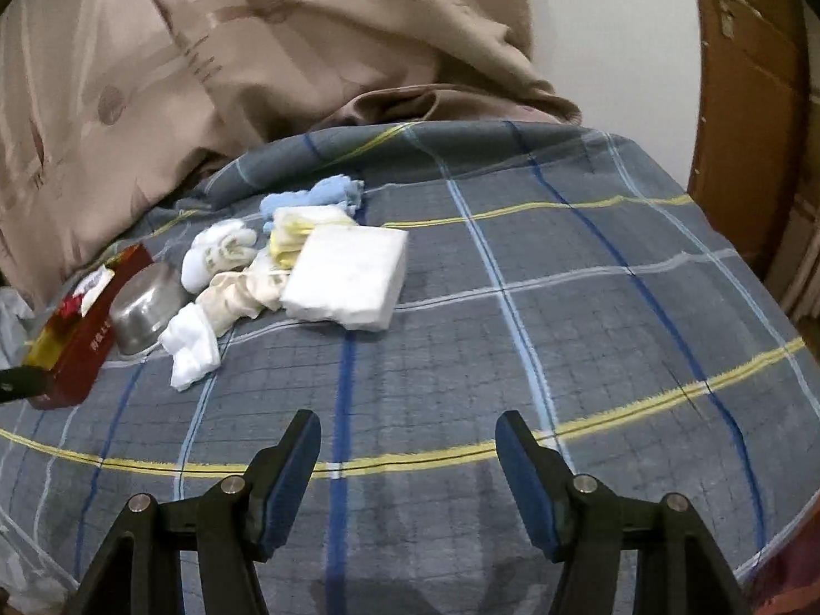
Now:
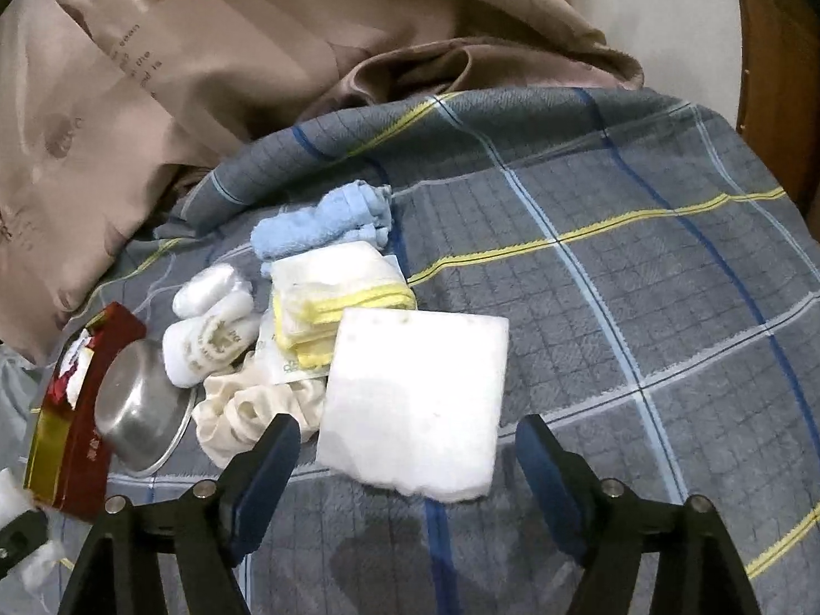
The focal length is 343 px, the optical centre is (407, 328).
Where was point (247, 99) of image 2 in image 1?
[274, 109]
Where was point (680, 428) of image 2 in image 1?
[531, 312]
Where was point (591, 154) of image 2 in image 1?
[517, 170]
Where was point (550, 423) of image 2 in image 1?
[433, 303]
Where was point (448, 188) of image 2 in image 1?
[405, 188]
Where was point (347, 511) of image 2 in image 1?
[290, 347]
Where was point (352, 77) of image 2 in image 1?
[351, 105]
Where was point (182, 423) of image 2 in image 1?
hidden
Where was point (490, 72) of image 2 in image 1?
[453, 110]
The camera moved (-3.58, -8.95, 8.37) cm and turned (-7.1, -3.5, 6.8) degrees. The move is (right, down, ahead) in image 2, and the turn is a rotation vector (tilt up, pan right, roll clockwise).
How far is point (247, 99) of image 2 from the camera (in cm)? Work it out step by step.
Same point in image 1: (274, 109)
Lens distortion: too large to triangulate
Estimated depth ≈ 24.9 cm
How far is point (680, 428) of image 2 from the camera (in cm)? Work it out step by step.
Same point in image 1: (531, 312)
Lens distortion: too large to triangulate
Estimated depth ≈ 11.1 cm
